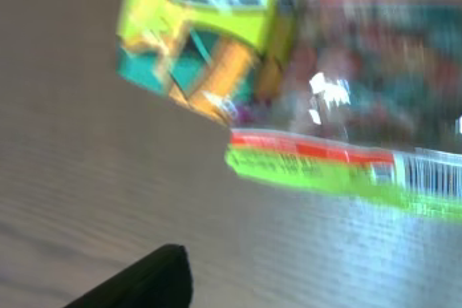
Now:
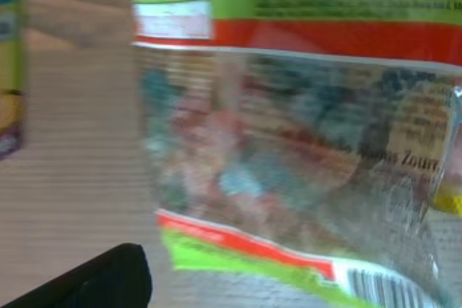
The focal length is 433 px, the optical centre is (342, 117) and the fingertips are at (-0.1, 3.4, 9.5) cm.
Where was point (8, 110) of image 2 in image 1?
[272, 76]
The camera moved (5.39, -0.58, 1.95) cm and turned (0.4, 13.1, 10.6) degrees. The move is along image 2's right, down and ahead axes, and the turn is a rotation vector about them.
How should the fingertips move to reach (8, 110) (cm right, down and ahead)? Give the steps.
Same point in image 1: (272, 76)
Lens distortion: small
Without the rotation = (272, 76) rotated by (-0.4, -13.1, -10.6) degrees = (158, 100)
Shift in x = 158 - 8 = 150 px
Pixels from centre = 158 - 342 = -184 px
Depth = (focal length * move right - pixels from centre * move ahead) / shift = (433 * 5.39 - (-184) * 1.95) / 150 = (2333.87 - (-358.8)) / 150 = 2692.67 / 150 = 18.0 cm
Right of the camera ~ -14.1 cm
Down from the camera ~ -0.3 cm
Offset = (right, down, depth) - fingertips = (-14.1, -0.3, 18.0) - (-0.1, 3.4, 9.5) = (-14.0, -3.7, 8.5) cm
Would closing now pinch that exact spot? no
